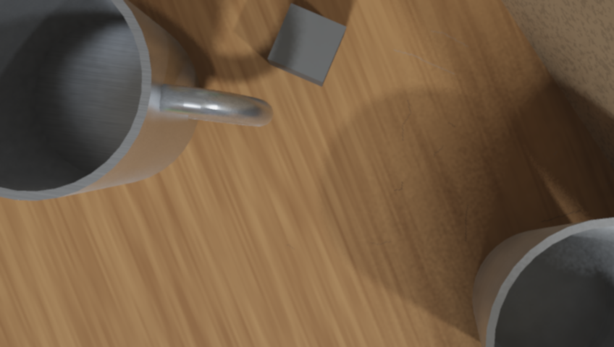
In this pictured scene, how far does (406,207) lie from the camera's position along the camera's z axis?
363mm

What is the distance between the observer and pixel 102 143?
358 millimetres

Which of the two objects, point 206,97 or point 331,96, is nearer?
point 206,97

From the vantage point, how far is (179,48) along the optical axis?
338 millimetres

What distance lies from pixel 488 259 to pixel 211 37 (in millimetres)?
161

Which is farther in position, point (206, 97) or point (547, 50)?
point (547, 50)

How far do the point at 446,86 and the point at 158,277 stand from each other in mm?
160

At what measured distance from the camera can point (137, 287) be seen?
365 millimetres

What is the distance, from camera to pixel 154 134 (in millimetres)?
275

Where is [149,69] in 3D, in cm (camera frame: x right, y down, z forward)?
(-5.0, -3.3, 24.9)

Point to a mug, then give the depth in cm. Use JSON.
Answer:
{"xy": [97, 97], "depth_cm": 35.8}

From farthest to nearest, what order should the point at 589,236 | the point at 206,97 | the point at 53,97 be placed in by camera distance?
the point at 53,97 > the point at 589,236 > the point at 206,97

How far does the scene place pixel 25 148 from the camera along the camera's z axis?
0.324 m

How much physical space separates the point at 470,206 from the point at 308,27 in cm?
11.1

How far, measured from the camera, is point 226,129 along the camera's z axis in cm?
36.2

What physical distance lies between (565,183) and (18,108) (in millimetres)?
246

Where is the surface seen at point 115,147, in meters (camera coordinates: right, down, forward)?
(-0.087, -0.012, 0.358)

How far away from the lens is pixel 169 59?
29.0 centimetres
